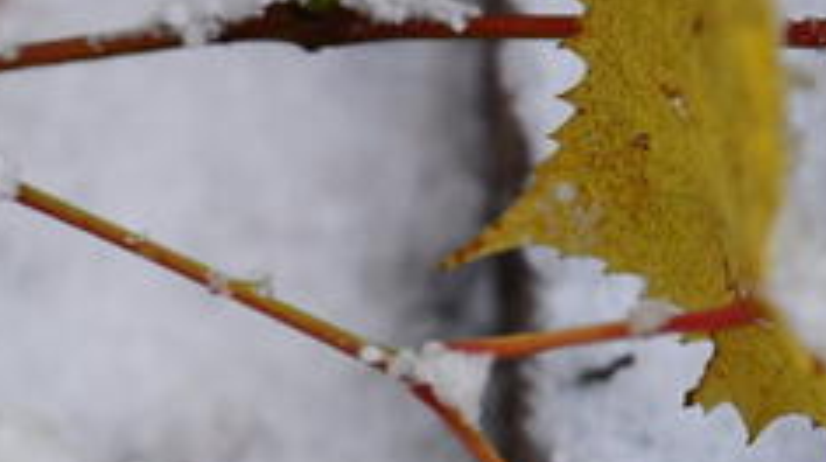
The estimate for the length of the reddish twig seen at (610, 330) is 4 centimeters.
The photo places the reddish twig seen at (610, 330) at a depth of 29 centimeters.
